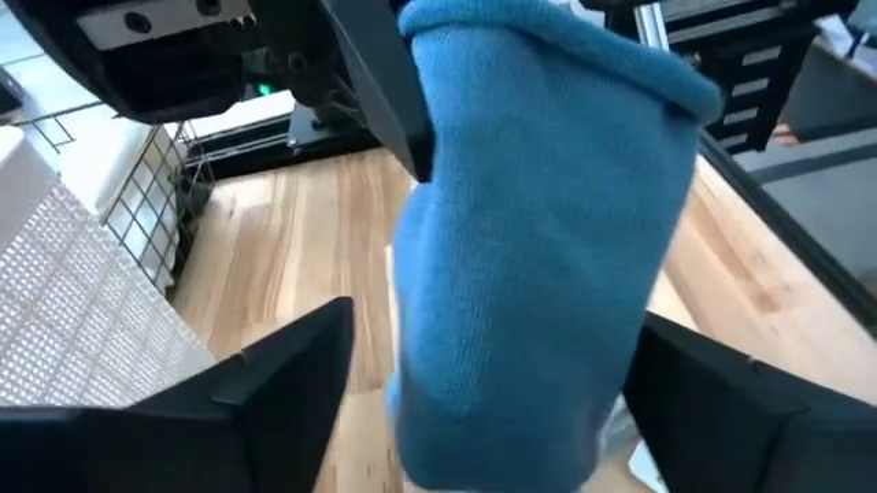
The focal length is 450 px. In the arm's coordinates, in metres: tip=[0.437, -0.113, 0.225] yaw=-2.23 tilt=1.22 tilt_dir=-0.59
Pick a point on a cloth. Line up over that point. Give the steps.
Cloth: pixel (550, 206)
Where the gripper would land: (482, 327)
Gap right in the picture ≈ 0.015 m
Gap up in the picture ≈ -0.013 m, after correcting for the viewing angle (in raw pixels, the point is above the landing spot)
Picture right, in the arm's axes = (cos(yaw), sin(yaw)) = (cos(-2.23), sin(-2.23)) = (-0.612, -0.790)
Picture up, in the arm's axes = (-sin(yaw), cos(yaw)) = (0.790, -0.612)
Move = gap right × picture right + gap up × picture up = 0.015 × (-0.612, -0.790) + (-0.013) × (0.790, -0.612) = (-0.019, -0.004) m
New position = tip + move = (0.437, -0.113) + (-0.019, -0.004) = (0.418, -0.117) m
Length of the move = √((-0.019)² + (-0.004)²) = 0.019 m
Already lined up (within 0.02 m)? 0.019 < 0.02, so yes
